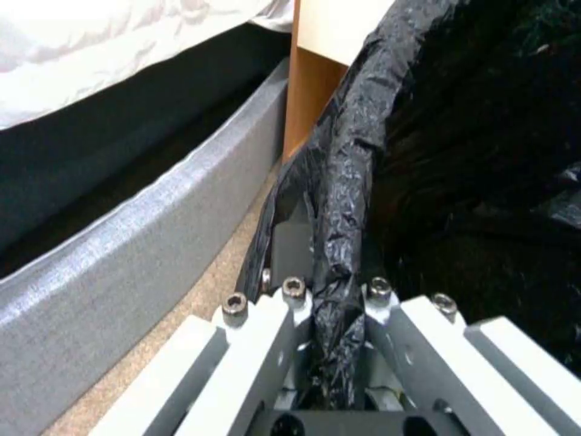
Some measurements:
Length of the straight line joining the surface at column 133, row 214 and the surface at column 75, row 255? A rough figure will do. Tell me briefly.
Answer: Straight line: 3 inches.
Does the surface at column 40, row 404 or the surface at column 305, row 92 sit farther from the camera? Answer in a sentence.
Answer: The surface at column 305, row 92 sits farther back.
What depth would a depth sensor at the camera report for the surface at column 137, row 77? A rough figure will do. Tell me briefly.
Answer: Close to 16 inches.
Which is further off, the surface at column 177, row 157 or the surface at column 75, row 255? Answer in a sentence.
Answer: The surface at column 177, row 157 sits farther back.
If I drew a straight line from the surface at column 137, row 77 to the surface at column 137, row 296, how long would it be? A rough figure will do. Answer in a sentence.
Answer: I get 9 inches.
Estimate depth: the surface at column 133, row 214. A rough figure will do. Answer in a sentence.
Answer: It's about 16 inches away.
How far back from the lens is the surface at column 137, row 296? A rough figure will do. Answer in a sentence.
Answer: I'd say 18 inches.
